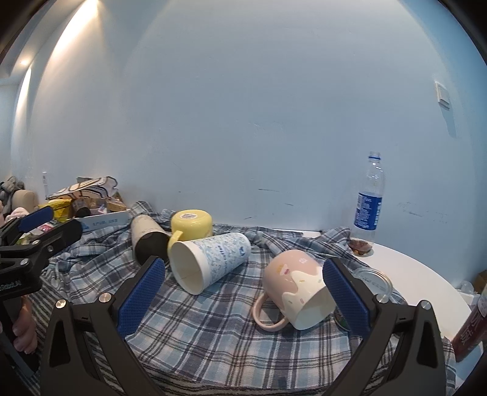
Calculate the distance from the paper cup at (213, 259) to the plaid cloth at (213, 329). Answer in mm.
Around 103 millimetres.
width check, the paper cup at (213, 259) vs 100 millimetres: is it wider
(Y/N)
N
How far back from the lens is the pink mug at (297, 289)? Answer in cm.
It's about 19.0 centimetres away.
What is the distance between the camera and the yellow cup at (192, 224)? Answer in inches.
13.2 inches or so.
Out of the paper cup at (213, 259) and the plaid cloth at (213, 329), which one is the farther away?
That's the paper cup.
